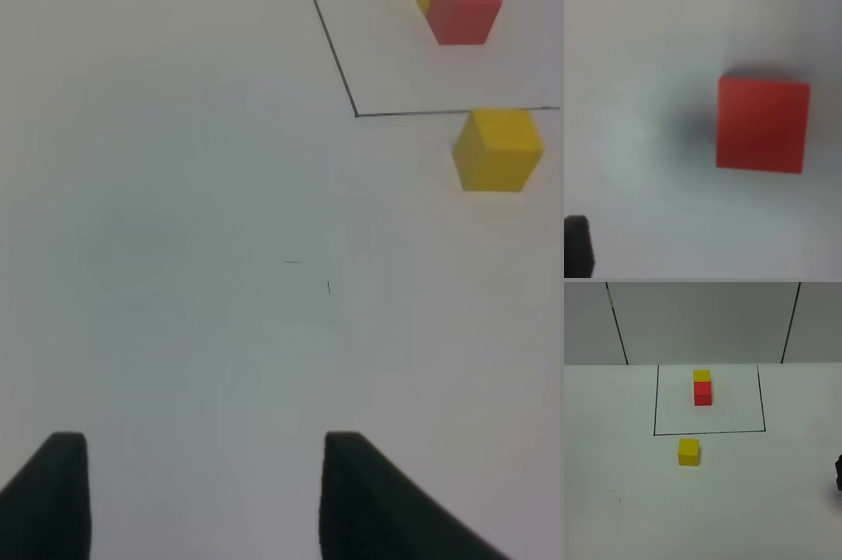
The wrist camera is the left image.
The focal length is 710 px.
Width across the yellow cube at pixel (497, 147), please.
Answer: Roughly 5.0 centimeters
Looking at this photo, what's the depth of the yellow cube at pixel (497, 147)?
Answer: Roughly 38.6 centimeters
